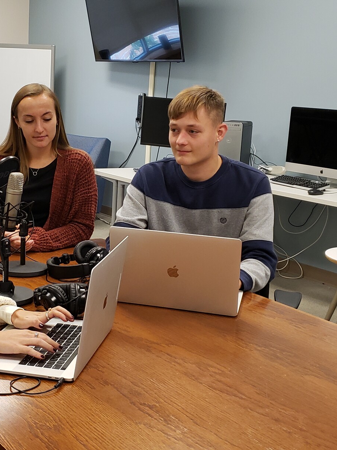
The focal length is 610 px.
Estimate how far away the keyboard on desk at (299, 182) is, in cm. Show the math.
Opposite edges: (273, 177), (324, 187)
True span parallel to the image plane: about 33.0 cm
Span in the image = sqrt((324 - 273)^2 + (187 - 177)^2) = 52 px
Distance from the camera = focal length * true span / span in the image = 610 * 33.0 / 52 = 387.1 cm
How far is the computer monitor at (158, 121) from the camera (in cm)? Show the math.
Opposite edges: (157, 97), (154, 146)
True span parallel to the image plane: about 37.5 cm
Span in the image = sqrt((157 - 154)^2 + (146 - 97)^2) = 49 px
Distance from the camera = focal length * true span / span in the image = 610 * 37.5 / 49 = 466.8 cm
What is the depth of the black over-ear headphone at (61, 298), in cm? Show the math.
Opposite edges: (33, 292), (86, 302)
True span parallel to the image plane: about 13.2 cm
Span in the image = sqrt((86 - 33)^2 + (302 - 292)^2) = 54 px
Distance from the camera = focal length * true span / span in the image = 610 * 13.2 / 54 = 149.1 cm
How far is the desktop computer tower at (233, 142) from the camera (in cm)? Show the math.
Opposite edges: (235, 120), (235, 159)
True span parallel to the image plane: about 27.1 cm
Span in the image = 159 - 120 = 39 px
Distance from the camera = focal length * true span / span in the image = 610 * 27.1 / 39 = 423.9 cm
